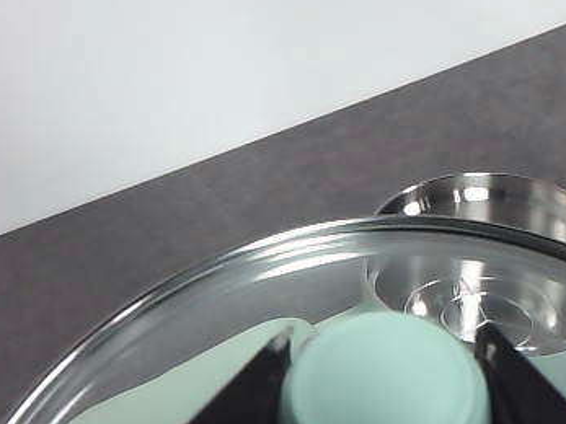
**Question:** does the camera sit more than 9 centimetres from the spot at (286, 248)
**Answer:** yes

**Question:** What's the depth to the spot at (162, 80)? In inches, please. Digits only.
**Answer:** 28.8

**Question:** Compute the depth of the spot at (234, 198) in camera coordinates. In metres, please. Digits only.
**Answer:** 0.735

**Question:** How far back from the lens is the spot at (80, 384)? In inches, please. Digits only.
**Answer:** 6.6

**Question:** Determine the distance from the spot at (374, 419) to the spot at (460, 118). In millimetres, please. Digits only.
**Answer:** 743

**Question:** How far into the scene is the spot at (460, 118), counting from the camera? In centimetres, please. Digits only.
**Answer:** 80.6

